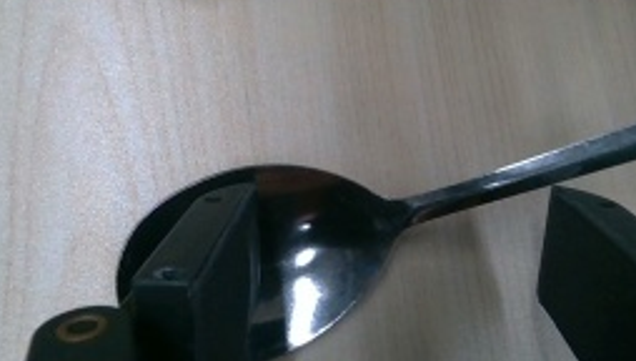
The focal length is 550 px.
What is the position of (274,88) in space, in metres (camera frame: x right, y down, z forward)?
(-0.009, -0.020, 0.119)

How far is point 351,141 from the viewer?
0.388ft

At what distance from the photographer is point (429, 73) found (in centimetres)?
12.3

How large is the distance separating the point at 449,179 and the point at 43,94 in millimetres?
87

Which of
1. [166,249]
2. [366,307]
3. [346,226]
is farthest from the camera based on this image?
[366,307]

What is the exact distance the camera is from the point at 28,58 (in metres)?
0.115

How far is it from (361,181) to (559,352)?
0.185ft

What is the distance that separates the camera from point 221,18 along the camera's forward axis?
0.120 m

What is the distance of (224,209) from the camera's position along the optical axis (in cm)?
7.9

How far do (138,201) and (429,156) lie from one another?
6.2 centimetres

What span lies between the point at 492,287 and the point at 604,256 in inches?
1.68

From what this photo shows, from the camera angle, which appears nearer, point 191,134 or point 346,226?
point 346,226

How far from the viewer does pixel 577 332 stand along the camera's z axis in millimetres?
82

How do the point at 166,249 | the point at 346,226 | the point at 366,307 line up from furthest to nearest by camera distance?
the point at 366,307
the point at 346,226
the point at 166,249

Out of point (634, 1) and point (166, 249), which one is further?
point (634, 1)

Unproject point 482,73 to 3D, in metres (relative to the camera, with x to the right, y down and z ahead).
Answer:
(0.038, -0.025, 0.124)

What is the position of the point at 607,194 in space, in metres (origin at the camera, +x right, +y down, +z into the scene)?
(0.065, 0.003, 0.118)

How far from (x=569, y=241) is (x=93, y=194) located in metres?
0.089

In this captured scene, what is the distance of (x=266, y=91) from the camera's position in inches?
4.66

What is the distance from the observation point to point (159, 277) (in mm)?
63

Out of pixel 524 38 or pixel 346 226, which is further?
pixel 524 38

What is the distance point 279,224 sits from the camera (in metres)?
0.088
